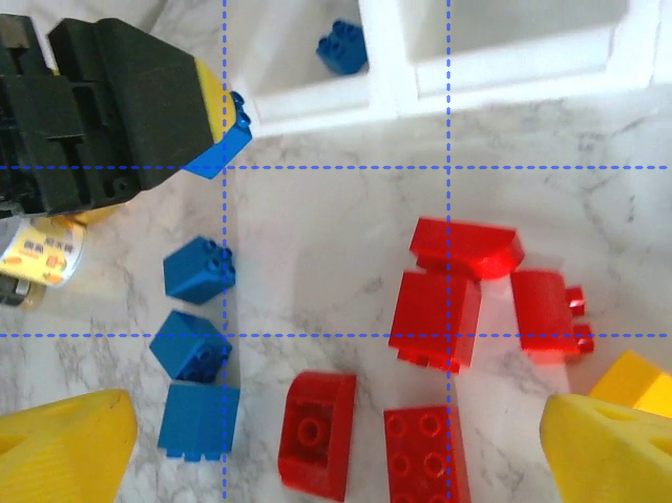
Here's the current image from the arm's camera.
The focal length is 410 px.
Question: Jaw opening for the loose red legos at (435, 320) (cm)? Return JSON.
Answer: {"value_cm": 4.0}

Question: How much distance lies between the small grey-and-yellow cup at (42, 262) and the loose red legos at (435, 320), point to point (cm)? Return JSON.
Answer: {"value_cm": 40.1}

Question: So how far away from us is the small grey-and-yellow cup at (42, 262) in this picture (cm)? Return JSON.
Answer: {"value_cm": 40.5}

